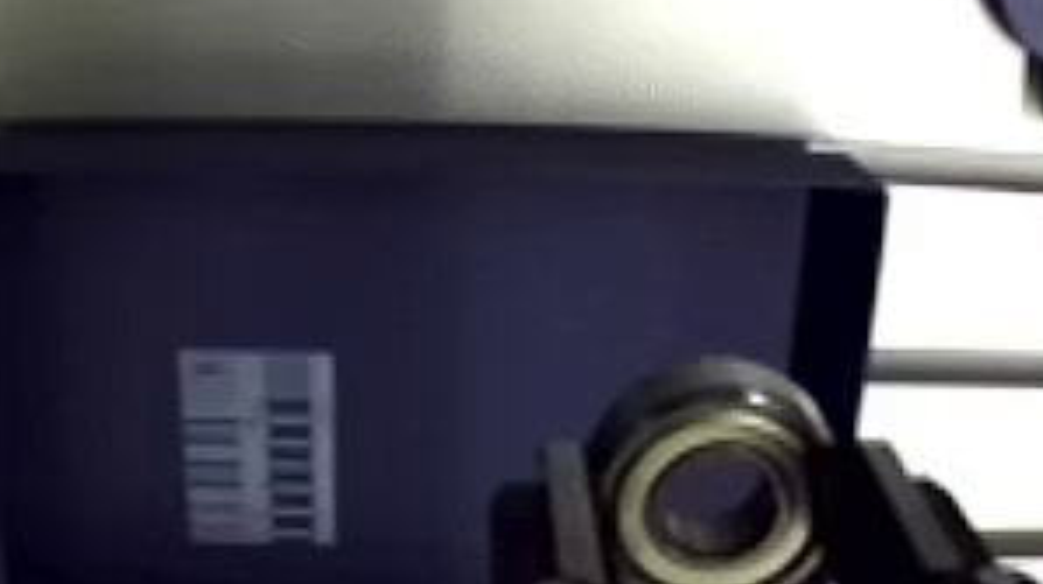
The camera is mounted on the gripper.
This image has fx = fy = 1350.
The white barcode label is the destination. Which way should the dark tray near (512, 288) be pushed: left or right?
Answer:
left
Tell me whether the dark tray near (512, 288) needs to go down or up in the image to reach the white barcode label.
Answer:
down
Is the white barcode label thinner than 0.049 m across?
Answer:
yep
